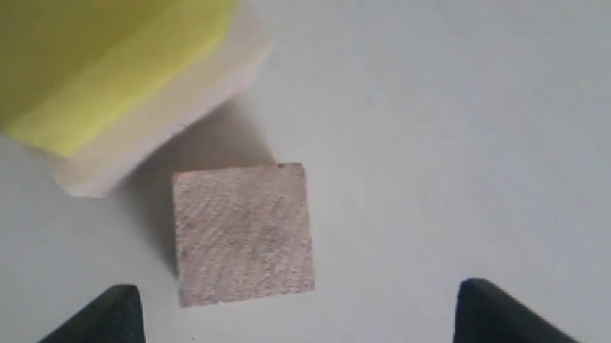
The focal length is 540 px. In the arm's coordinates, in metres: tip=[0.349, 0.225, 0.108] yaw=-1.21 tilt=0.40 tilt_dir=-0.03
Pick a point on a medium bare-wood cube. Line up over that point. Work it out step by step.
Medium bare-wood cube: at (242, 217)
Going straight down, the gripper lands at: (258, 265)
Error right in the image ≈ -0.005 m
Error up in the image ≈ 0.017 m
Image right, in the arm's axes = (cos(yaw), sin(yaw)) = (cos(-1.21), sin(-1.21)) = (0.353, -0.936)
Image up, in the arm's axes = (-sin(yaw), cos(yaw)) = (0.936, 0.353)
Move = error right × image right + error up × image up = -0.005 × (0.353, -0.936) + 0.017 × (0.936, 0.353) = (0.014, 0.011) m
Goal = tip + move = (0.349, 0.225) + (0.014, 0.011) = (0.363, 0.236) m
Length of the move = √(0.014² + 0.011²) = 0.018 m
Lined up already (within 0.02 m)? 0.018 < 0.02, so yes
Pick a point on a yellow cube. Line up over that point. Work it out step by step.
Yellow cube: at (69, 23)
Going straight down, the gripper lands at: (258, 265)
Error right in the image ≈ -0.048 m
Error up in the image ≈ 0.061 m
Image right, in the arm's axes = (cos(yaw), sin(yaw)) = (cos(-1.21), sin(-1.21)) = (0.353, -0.936)
Image up, in the arm's axes = (-sin(yaw), cos(yaw)) = (0.936, 0.353)
Move = error right × image right + error up × image up = -0.048 × (0.353, -0.936) + 0.061 × (0.936, 0.353) = (0.040, 0.066) m
Goal = tip + move = (0.349, 0.225) + (0.040, 0.066) = (0.389, 0.291) m
Length of the move = √(0.040² + 0.066²) = 0.077 m
Lined up already (within 0.02 m)? 0.077 ≥ 0.02, so no
